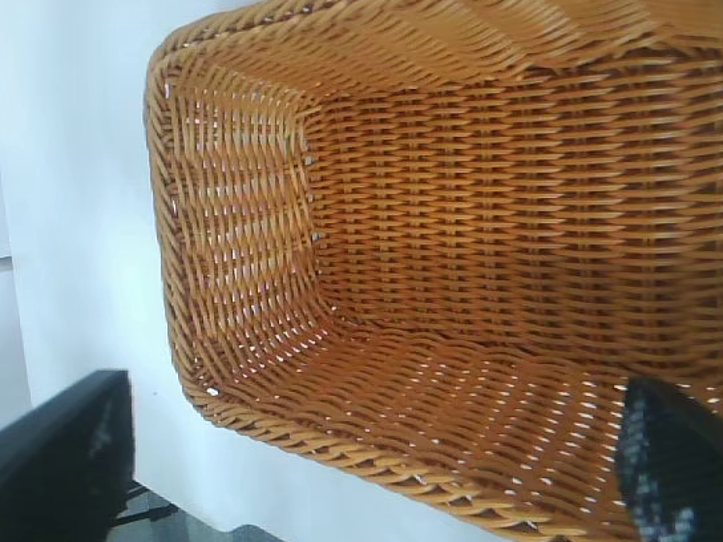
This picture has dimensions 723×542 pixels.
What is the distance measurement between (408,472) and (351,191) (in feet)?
0.506

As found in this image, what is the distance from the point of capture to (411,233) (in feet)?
1.087

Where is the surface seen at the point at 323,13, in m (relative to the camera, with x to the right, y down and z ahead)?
(-0.014, -0.093, 0.242)

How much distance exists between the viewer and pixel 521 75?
0.273 meters

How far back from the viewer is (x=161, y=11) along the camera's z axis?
0.460 meters

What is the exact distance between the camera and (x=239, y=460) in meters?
0.491

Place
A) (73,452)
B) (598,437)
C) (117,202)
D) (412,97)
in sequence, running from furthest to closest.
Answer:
(117,202) > (412,97) > (598,437) > (73,452)

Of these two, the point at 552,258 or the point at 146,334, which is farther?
the point at 146,334

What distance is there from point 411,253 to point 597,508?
0.497ft

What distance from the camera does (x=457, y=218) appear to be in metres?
0.311

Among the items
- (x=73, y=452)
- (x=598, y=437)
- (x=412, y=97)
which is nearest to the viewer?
(x=73, y=452)

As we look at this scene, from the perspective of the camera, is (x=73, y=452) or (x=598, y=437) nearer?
(x=73, y=452)

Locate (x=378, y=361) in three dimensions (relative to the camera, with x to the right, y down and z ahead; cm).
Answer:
(0.9, 4.5, 33.6)

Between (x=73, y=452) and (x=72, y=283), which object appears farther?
(x=72, y=283)

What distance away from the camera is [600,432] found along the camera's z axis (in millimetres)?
250

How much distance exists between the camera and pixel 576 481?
231mm

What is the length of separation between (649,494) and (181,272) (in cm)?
27.6

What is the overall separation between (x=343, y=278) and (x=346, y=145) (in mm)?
73

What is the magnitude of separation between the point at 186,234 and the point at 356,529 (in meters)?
0.204

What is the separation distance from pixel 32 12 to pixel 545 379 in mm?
552

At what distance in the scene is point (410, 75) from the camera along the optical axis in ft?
0.973

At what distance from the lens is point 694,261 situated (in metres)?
0.245

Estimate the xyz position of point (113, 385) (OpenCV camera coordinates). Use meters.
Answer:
(-0.040, 0.019, 0.112)
